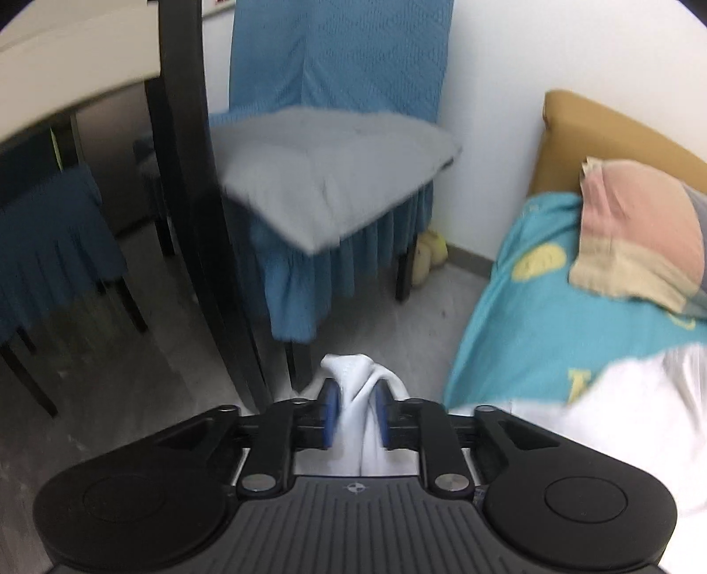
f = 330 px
- camera depth of the chair at pixel (339, 66) (m): 0.553
- distance from camera to the spot at pixel (230, 368) (m): 0.515
- 3D distance between the chair at pixel (339, 66) and the spot at pixel (421, 277) (m): 0.552
- camera range to the spot at pixel (421, 277) (m): 0.839
- distance camera to the spot at pixel (376, 52) (m): 0.494
- sensor-to-spot at pixel (539, 103) distance (m): 0.536
